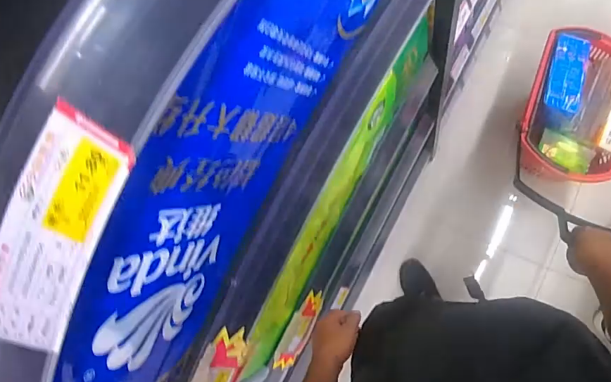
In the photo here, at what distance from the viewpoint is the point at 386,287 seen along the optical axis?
1390mm

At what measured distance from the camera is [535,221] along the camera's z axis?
4.900 feet

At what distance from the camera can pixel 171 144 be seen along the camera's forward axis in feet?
0.78

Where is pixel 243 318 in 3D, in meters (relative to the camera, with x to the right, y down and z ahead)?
(-0.064, 0.120, 0.399)

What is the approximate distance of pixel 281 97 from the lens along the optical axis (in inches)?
12.81

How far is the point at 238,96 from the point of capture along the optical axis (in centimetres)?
27.3

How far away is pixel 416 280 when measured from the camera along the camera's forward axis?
53.38 inches

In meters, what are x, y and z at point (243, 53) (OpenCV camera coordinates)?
(-0.040, -0.080, 0.255)

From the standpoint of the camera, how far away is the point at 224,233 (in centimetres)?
34.7

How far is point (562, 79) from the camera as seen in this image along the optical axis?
100.0 cm

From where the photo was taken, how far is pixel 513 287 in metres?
1.38
